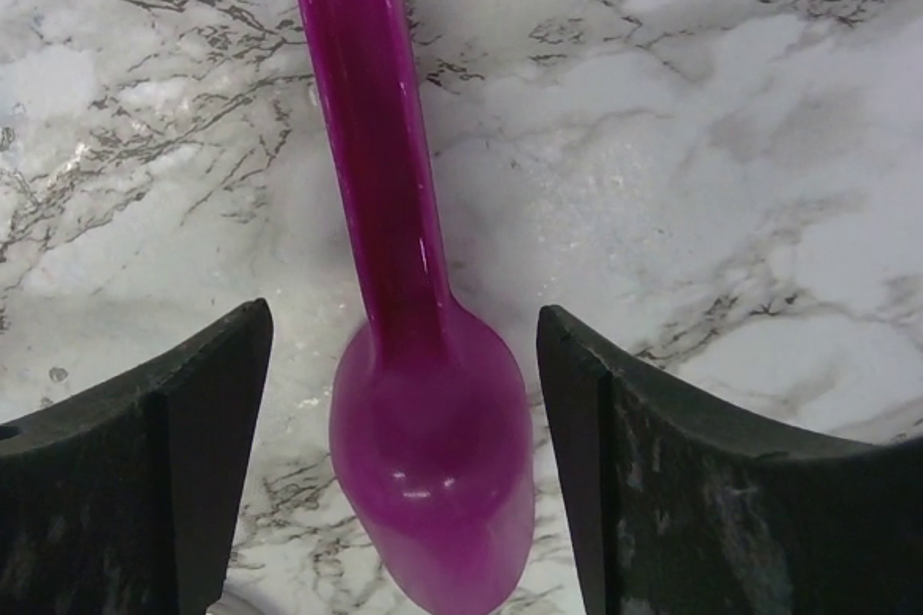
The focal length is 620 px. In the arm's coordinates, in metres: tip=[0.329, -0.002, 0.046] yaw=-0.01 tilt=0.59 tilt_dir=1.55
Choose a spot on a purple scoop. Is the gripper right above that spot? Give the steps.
Purple scoop: pixel (431, 419)
Spot straight below the gripper: (402, 300)
Error right in the picture ≈ 0.007 m
Error up in the picture ≈ -0.027 m
Picture right, in the arm's axes = (cos(yaw), sin(yaw)) = (cos(-0.01), sin(-0.01)) = (1.000, -0.010)
Picture up, in the arm's axes = (-sin(yaw), cos(yaw)) = (0.010, 1.000)
Move = error right * picture right + error up * picture up = 0.007 * (1.000, -0.010) + (-0.027) * (0.010, 1.000) = (0.007, -0.027) m
New position = tip + move = (0.329, -0.002) + (0.007, -0.027) = (0.336, -0.029) m
Distance to move = sqrt(0.007^2 + (-0.027)^2) = 0.028 m
Lined up (within 0.02 m)? 0.028 >= 0.02, so no
